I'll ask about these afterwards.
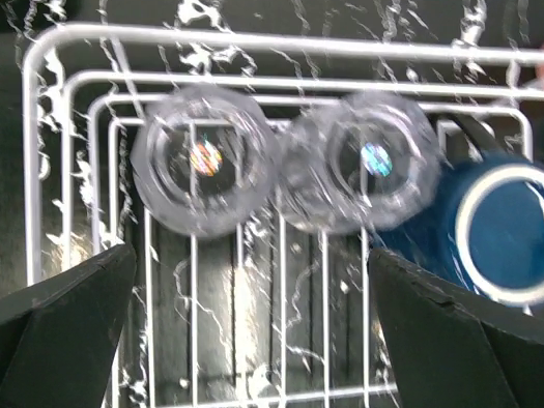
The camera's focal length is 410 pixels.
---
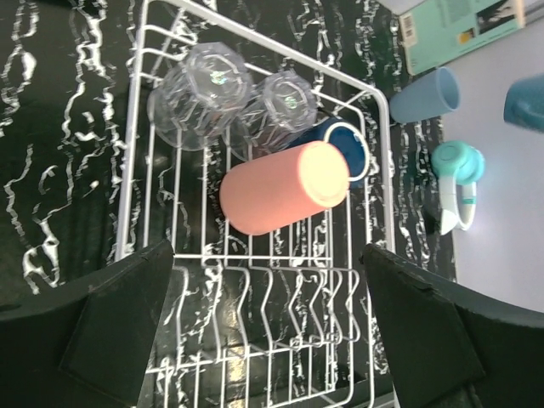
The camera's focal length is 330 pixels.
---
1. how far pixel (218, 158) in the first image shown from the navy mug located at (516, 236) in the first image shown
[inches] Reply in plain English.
A straight line from pixel (218, 158) in the first image shown to the navy mug located at (516, 236) in the first image shown would be 6 in long.
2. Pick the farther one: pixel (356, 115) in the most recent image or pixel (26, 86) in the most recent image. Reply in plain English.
Comparing pixel (26, 86) in the most recent image and pixel (356, 115) in the most recent image, the more distant object is pixel (356, 115) in the most recent image.
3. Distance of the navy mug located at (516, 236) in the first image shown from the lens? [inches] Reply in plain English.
The navy mug located at (516, 236) in the first image shown lies at roughly 8 in from the camera.
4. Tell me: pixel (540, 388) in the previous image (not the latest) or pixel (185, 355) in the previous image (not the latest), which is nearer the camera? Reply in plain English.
Between pixel (540, 388) in the previous image (not the latest) and pixel (185, 355) in the previous image (not the latest), the one that comes first in depth is pixel (540, 388) in the previous image (not the latest).
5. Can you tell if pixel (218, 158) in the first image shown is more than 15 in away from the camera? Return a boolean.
false
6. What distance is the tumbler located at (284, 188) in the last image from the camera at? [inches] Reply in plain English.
The z-distance from the camera to the tumbler located at (284, 188) in the last image is 11 in.
